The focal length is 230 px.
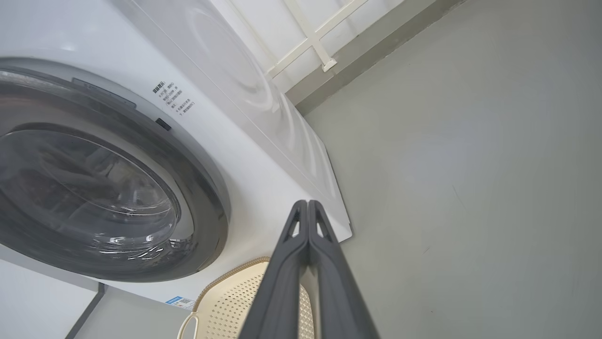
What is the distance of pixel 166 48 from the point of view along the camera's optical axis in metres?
0.274

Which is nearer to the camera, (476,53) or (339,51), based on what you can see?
(476,53)

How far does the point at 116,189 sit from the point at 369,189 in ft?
1.773

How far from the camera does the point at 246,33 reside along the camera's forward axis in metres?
0.933

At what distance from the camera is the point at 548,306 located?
0.277 metres

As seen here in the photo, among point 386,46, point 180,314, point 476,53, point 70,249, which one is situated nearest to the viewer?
point 70,249

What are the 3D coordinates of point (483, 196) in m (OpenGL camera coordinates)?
(0.337, -0.053, -0.412)

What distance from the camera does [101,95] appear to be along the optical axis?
0.251 m

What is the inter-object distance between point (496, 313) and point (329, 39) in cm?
107.8

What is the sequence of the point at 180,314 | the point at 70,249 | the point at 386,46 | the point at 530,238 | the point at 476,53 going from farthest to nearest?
the point at 386,46 → the point at 180,314 → the point at 476,53 → the point at 70,249 → the point at 530,238

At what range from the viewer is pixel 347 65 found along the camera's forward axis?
0.952m

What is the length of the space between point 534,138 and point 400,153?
0.854 ft

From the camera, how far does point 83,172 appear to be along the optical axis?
0.358 m

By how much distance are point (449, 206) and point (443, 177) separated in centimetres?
7.2

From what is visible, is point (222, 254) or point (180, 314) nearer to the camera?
point (222, 254)

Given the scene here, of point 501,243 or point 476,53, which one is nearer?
point 501,243

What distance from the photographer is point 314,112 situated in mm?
1056

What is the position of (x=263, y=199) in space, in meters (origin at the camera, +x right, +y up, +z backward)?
(-0.068, -0.058, -0.417)

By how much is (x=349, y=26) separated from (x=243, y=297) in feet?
3.665

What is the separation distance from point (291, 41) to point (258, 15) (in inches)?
6.32

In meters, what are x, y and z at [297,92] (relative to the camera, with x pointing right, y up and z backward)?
(-0.015, 0.347, -1.050)

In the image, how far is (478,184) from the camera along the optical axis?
0.431 m

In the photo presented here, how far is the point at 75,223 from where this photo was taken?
0.437 m
